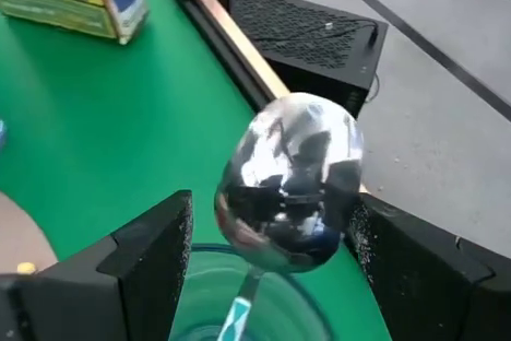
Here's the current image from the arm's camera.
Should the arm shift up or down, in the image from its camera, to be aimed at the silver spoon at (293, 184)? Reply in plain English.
In the picture, up.
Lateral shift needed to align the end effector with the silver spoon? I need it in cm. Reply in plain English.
Approximately 0.4 cm right.
